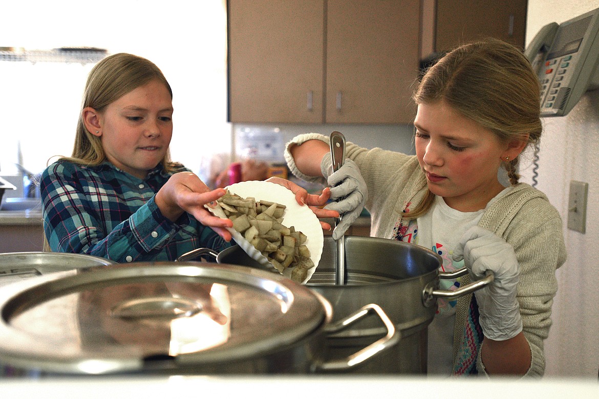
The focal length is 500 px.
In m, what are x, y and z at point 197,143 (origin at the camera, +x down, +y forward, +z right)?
(-0.37, 3.36, -0.69)

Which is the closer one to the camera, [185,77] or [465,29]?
[465,29]

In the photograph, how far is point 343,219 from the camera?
3.15 ft

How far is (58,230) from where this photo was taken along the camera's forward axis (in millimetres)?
1168

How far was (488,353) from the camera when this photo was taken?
0.89m

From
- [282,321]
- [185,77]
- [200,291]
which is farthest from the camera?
[185,77]

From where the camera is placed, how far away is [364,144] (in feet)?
11.2

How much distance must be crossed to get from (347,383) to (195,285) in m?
0.26

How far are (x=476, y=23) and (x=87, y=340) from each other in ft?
9.55

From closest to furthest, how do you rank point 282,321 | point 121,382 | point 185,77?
point 121,382 → point 282,321 → point 185,77

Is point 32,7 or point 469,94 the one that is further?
point 32,7

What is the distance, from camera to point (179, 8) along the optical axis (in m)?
3.20

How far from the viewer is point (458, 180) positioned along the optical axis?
98 centimetres

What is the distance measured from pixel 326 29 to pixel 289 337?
2.95 m

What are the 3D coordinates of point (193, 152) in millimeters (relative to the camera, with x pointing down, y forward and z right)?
(-312, 3352, -708)

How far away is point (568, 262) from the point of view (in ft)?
4.34

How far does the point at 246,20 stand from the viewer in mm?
3039

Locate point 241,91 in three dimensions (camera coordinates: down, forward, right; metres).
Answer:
(-0.66, 3.10, -0.36)

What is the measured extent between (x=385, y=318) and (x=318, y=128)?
2998 millimetres

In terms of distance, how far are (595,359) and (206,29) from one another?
2838 mm

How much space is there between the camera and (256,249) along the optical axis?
0.72m

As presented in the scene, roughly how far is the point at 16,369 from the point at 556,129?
1.42 metres
